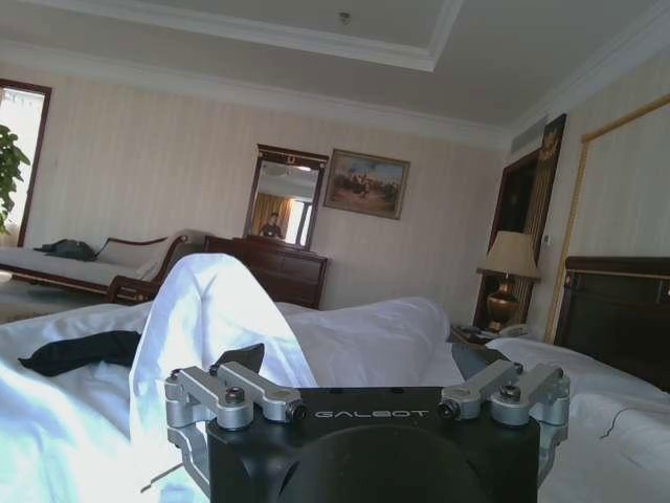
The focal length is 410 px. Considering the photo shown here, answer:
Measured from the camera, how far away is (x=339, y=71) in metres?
3.478

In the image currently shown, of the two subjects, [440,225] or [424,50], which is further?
[440,225]

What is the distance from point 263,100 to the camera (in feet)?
13.705

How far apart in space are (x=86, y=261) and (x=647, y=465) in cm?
444.5

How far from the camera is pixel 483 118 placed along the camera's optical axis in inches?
154.08

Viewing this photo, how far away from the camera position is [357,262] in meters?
4.141

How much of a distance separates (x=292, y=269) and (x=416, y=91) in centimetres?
191.1

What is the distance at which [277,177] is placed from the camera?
4.136 meters

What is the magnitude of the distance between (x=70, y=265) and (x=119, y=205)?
0.880 m

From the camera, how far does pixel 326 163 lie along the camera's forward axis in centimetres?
410.0

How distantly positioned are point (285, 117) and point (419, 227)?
1.747 metres

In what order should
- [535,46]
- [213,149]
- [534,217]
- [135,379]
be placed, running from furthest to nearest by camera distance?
[213,149] → [534,217] → [535,46] → [135,379]

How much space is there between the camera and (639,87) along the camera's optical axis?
2.137m

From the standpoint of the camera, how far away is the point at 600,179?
232.3 cm

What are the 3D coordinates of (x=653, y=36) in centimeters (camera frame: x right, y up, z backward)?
(163.7, 113.1, -210.4)

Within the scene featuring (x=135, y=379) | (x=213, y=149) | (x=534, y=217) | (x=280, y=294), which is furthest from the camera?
(x=213, y=149)

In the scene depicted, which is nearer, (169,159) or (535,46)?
(535,46)

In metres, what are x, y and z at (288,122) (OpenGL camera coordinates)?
(-0.470, 1.361, -4.168)

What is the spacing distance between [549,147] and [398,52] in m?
1.334

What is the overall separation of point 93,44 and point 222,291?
4239 mm

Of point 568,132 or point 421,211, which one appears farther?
point 421,211

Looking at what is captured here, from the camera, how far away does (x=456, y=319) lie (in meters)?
4.084

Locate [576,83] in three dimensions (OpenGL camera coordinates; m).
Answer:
(1.671, 1.200, -2.828)
